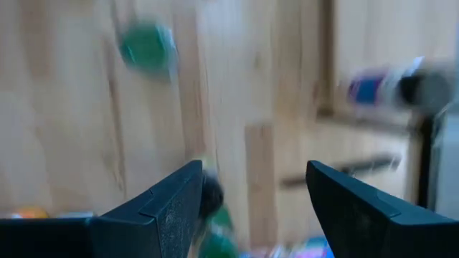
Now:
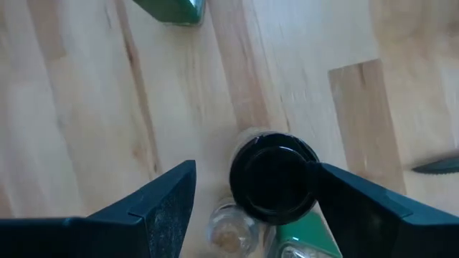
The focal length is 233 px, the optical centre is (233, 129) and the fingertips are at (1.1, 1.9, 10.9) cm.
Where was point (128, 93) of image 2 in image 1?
[105, 114]
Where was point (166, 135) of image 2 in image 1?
[132, 150]
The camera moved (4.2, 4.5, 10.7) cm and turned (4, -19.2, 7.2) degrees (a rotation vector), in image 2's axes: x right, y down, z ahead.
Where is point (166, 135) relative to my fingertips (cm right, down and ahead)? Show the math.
Same point in image 1: (132, 150)
Lens distortion: small
With the camera's turn undone = (132, 150) rotated by (-4, 19.2, -7.2) degrees = (219, 171)
Disparity in x = 219 − 166 = 53 px
Pixels from centre = 219 − 233 = -14 px
Depth = (focal length × move right − pixels from centre × move ahead) ÷ disparity = (233 × 4.2 − (-14) × 10.7) ÷ 53 = (978.6 − (-149.8)) ÷ 53 = 1128.4 ÷ 53 = 21.3 cm
Right of the camera = (x − centre x) × depth ÷ focal length = (166 − 233) × 21.3 ÷ 233 = -6.1 cm
Down from the camera = (y − centre y) × depth ÷ focal length = (135 − 129) × 21.3 ÷ 233 = 0.5 cm
From the fingertips = (right, down, depth) − fingertips = (-6.1, 0.5, 21.3) − (1.1, 1.9, 10.9) = (-7.2, -1.4, 10.4) cm
Would closing now pinch that exact spot? no
